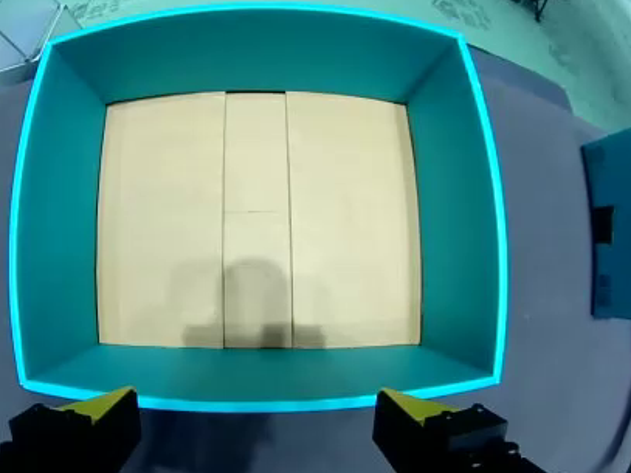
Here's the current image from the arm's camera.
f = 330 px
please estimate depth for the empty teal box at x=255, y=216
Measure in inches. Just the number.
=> 12.7
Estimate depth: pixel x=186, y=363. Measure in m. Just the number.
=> 0.248
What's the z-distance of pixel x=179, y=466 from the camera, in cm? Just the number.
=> 28.9
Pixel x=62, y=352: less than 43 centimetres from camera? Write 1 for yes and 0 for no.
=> 1
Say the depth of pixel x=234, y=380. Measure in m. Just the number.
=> 0.216
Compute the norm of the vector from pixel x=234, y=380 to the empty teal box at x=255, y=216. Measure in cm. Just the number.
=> 16.5
